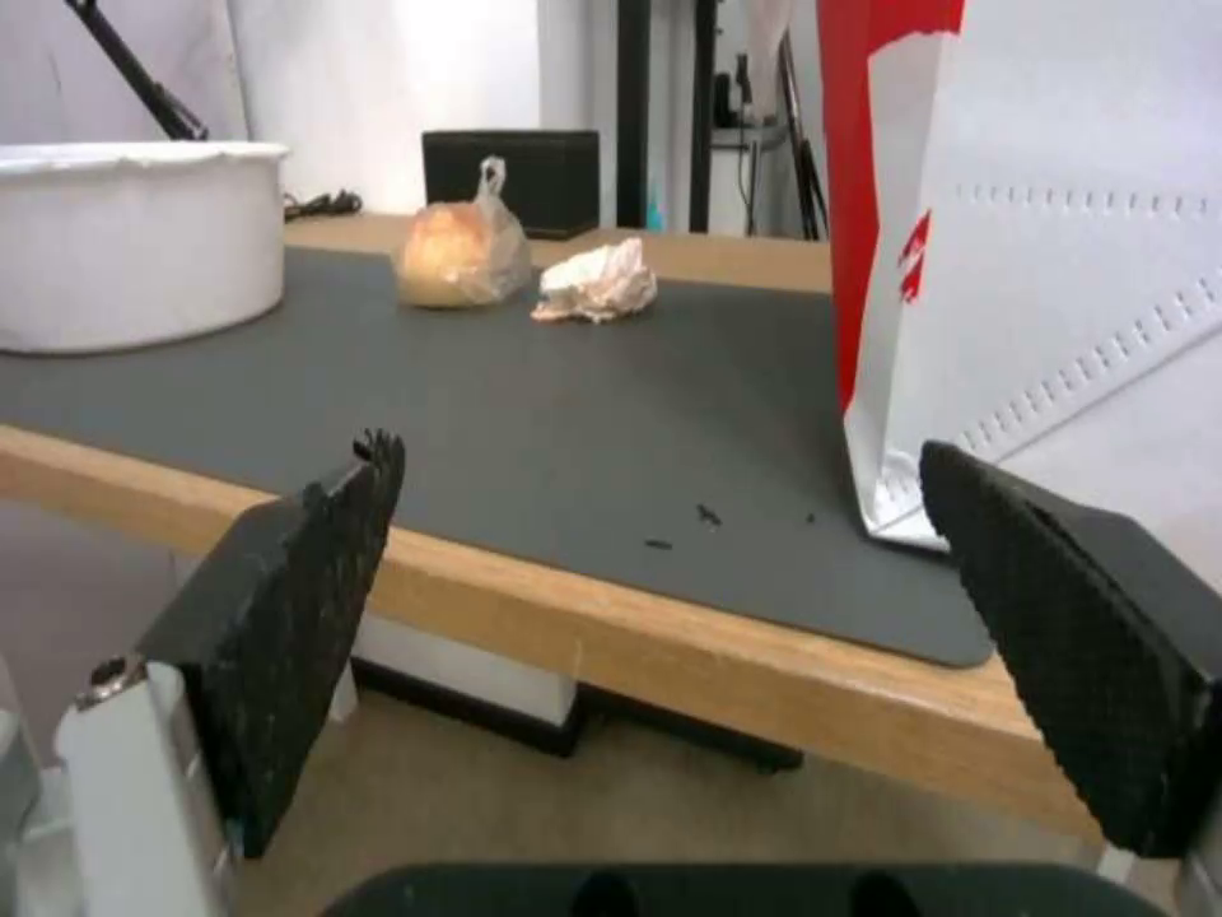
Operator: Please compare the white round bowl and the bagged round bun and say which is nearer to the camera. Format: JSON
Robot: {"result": "white round bowl"}
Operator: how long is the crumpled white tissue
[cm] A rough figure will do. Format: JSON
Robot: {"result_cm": 9}
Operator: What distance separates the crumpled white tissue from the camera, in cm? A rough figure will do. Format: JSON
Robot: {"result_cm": 46}
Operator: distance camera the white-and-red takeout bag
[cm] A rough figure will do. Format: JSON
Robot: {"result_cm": 19}
